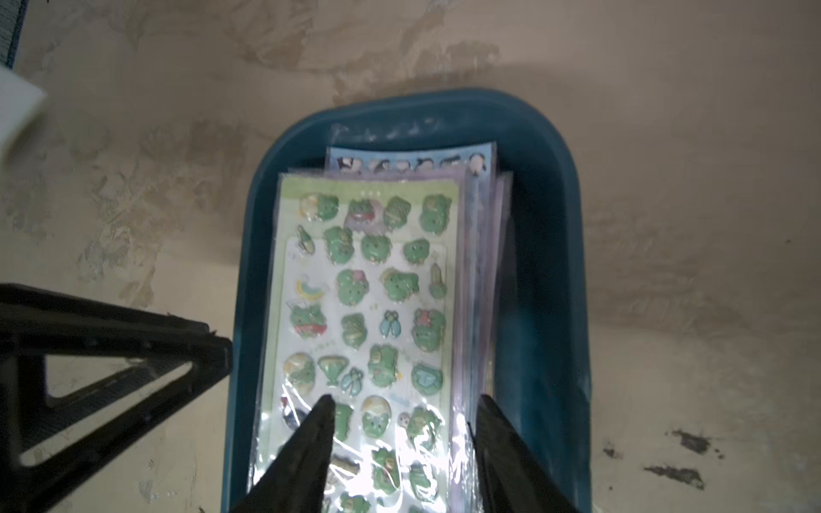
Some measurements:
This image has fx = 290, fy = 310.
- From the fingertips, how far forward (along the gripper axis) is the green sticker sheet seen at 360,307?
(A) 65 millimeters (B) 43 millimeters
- A
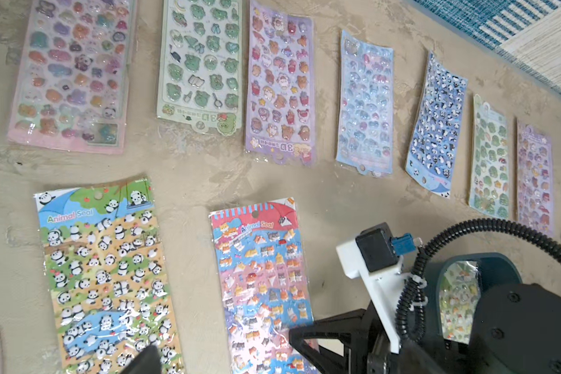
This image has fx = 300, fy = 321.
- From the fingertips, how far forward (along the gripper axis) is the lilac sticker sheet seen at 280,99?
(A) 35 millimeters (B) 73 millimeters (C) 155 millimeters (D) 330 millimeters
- D
